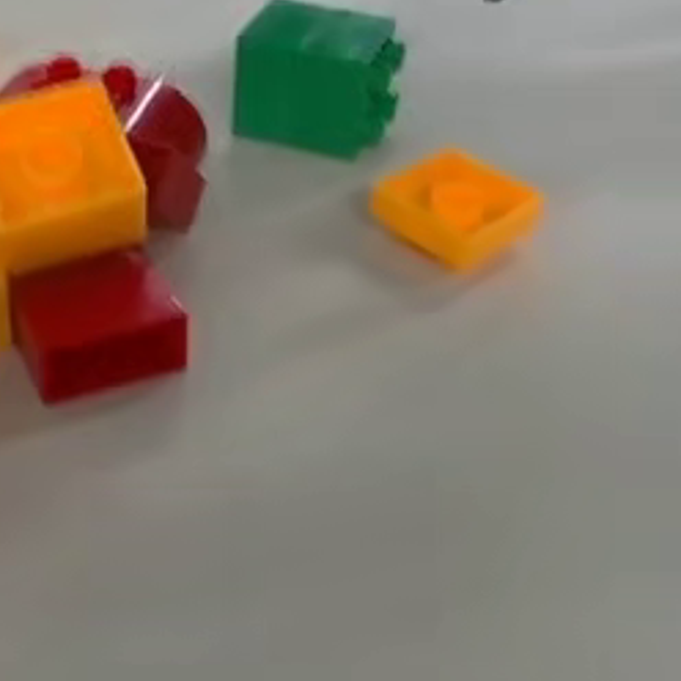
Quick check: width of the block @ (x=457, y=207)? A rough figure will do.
4 cm
